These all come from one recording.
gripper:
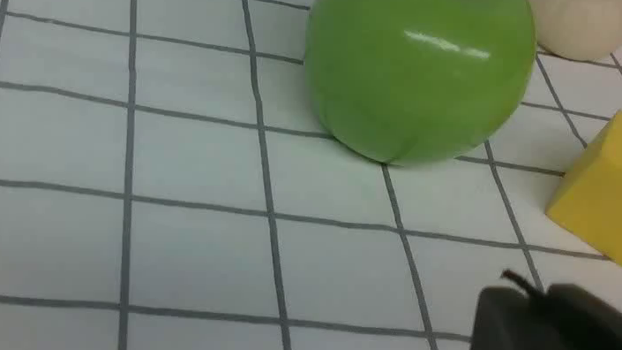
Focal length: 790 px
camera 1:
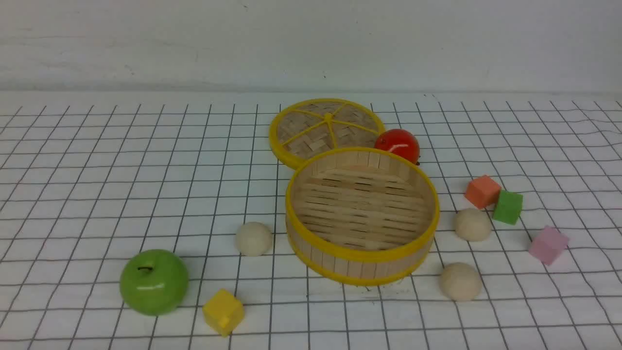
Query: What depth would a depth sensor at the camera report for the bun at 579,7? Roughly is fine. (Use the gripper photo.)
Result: ~38 cm
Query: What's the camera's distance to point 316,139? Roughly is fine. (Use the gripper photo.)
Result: ~29 cm
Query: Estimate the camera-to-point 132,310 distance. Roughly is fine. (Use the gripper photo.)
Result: ~22 cm
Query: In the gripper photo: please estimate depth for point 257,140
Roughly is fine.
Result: ~28 cm
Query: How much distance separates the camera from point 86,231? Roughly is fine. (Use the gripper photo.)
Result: ~23 cm
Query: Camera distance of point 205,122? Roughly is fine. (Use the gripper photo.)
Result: ~28 cm
